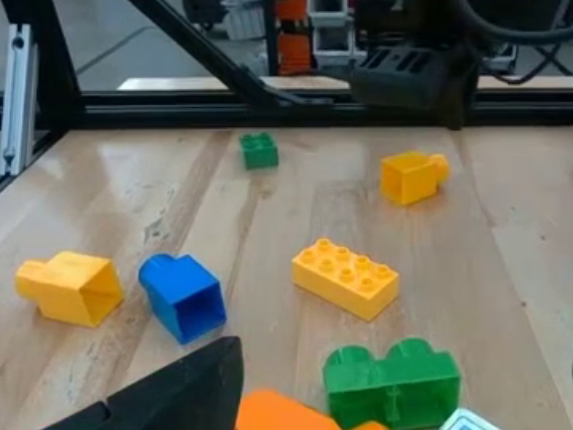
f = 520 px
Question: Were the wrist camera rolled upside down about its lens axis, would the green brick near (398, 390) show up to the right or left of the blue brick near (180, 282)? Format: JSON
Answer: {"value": "left"}

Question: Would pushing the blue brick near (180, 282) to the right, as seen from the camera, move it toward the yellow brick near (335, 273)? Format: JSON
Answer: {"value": "yes"}

